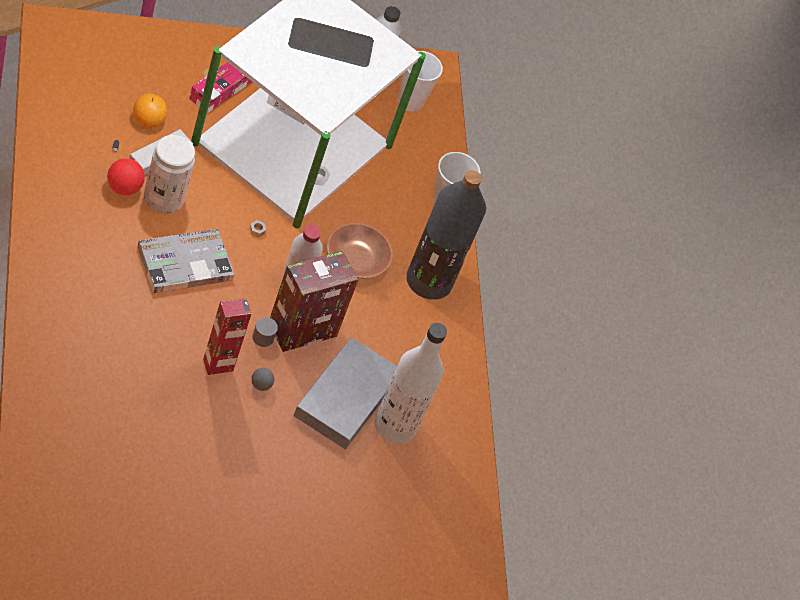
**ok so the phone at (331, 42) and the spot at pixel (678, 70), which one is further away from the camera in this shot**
spot at pixel (678, 70)

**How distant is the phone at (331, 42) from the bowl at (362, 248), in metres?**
0.38

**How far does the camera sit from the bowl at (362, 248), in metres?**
3.98

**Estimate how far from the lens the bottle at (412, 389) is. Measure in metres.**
3.63

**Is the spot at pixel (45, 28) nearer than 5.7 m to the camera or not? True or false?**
True.

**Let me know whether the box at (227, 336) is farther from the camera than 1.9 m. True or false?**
True.

